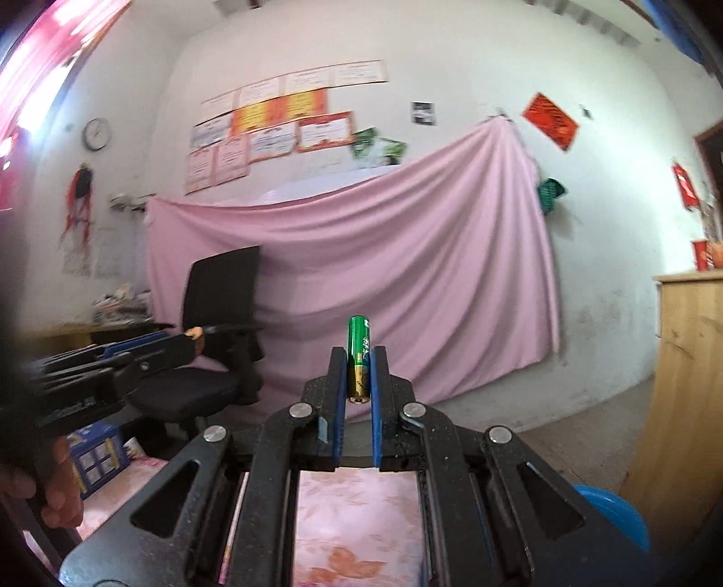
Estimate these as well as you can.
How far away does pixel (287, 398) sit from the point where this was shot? I'd estimate 41.9 in.
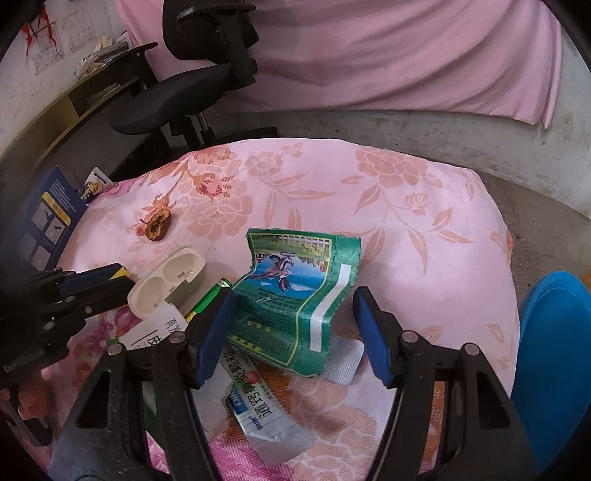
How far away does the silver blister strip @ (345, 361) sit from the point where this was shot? I'd estimate 3.6 in.
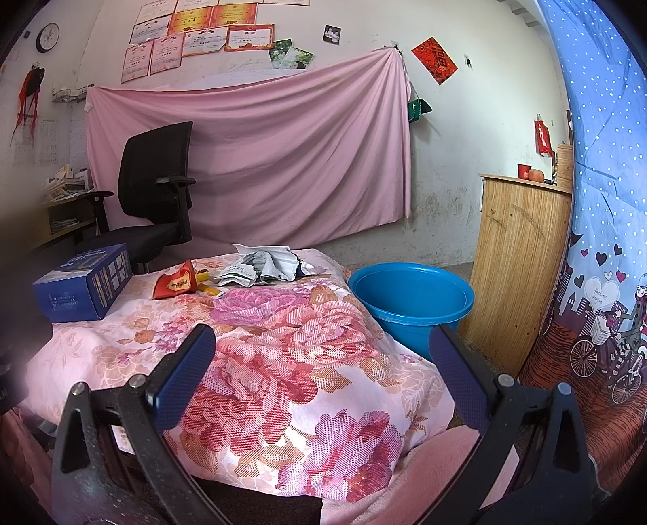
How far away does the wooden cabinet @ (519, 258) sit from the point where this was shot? I'd estimate 25.8 in.
